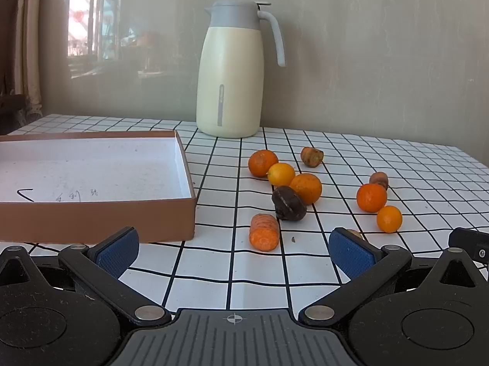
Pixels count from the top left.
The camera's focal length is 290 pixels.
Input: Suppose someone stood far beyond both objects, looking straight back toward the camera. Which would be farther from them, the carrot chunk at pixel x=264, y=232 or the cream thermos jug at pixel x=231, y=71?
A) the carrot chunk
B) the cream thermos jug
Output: A
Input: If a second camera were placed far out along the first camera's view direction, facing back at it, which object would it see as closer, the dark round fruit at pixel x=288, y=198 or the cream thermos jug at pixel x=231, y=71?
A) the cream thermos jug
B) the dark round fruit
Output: A
